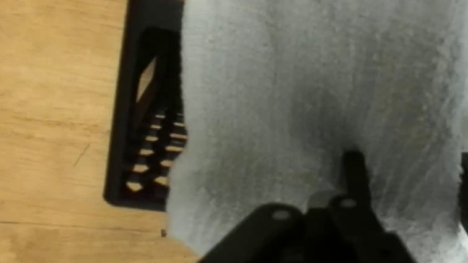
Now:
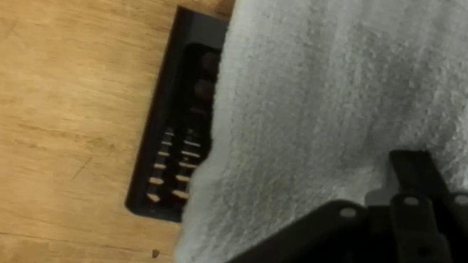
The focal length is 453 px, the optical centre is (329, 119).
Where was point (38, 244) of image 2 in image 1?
[48, 230]
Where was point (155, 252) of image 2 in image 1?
[163, 231]
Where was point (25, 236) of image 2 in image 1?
[35, 224]
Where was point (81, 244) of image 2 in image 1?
[91, 228]
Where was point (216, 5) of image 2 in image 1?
out of view
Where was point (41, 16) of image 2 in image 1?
[19, 6]
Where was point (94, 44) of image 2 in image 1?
[77, 30]
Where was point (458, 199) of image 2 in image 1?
on the gripper
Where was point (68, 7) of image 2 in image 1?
out of view
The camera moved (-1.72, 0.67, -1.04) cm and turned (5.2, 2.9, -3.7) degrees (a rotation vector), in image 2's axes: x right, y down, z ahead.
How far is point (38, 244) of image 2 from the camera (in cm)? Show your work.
In image 1: (48, 230)
Lens distortion: small
With the camera's turn undone = (48, 230) rotated by (-5.2, -2.9, 3.7) degrees = (-1, 259)
Disparity in x = -1 - 38 = -39 px
Pixels from centre = -1 - 329 = -330 px
Depth = (focal length × move right - pixels from centre × move ahead) / disparity = (453 × (-1.72) - (-330) × (-1.04)) / (-39) = (-779.16 - 343.2) / (-39) = -1122.36 / (-39) = 28.8 cm
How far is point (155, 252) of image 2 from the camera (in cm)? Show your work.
In image 1: (163, 231)
Lens distortion: small
With the camera's turn undone = (163, 231) rotated by (-5.2, -2.9, 3.7) degrees = (123, 266)
Disparity in x = 123 - 155 = -32 px
Pixels from centre = 123 - 329 = -206 px
Depth = (focal length × move right - pixels from centre × move ahead) / disparity = (453 × (-1.72) - (-206) × (-1.04)) / (-32) = (-779.16 - 214.24) / (-32) = -993.4 / (-32) = 31.0 cm
